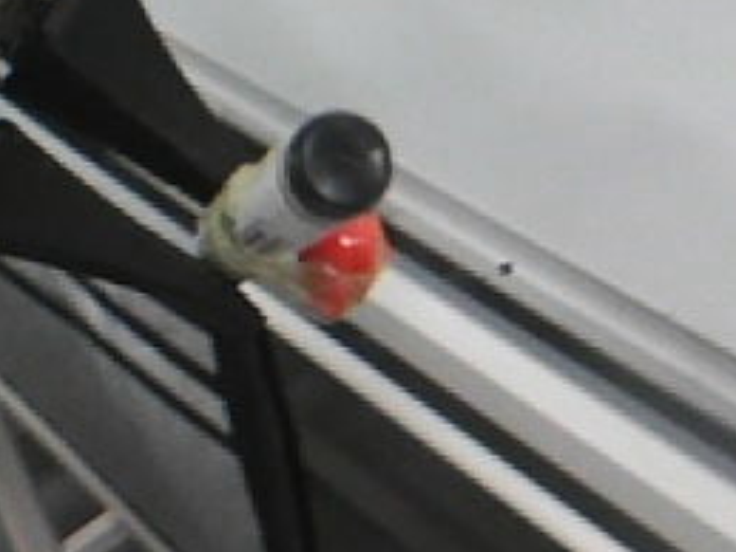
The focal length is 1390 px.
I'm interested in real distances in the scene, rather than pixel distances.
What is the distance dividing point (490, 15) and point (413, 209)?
0.077 metres

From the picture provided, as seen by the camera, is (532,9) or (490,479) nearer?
(532,9)

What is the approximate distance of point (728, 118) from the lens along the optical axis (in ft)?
0.908

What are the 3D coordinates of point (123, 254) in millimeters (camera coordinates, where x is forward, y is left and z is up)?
(271, 48, 4)

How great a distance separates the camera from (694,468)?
0.352 meters

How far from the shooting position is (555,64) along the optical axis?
0.307 metres

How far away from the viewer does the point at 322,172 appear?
18.6cm

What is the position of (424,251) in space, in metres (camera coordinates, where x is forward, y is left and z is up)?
(0.394, -0.016, 0.007)

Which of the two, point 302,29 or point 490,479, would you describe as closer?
point 302,29

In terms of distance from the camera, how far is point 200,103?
0.918 ft

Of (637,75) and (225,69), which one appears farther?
(225,69)

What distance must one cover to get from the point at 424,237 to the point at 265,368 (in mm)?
196

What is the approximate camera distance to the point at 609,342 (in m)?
0.338

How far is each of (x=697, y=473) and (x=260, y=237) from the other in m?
0.172

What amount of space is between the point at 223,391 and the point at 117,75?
330 millimetres

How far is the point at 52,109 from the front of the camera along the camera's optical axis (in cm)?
27.1

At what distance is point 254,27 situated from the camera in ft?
1.301

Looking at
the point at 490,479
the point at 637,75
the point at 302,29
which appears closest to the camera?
the point at 637,75

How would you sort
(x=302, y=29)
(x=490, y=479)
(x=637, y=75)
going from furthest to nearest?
(x=490, y=479), (x=302, y=29), (x=637, y=75)

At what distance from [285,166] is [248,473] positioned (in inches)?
17.47

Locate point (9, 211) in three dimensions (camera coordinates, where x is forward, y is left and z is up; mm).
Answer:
(257, 67, 12)

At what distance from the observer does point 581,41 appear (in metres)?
0.297
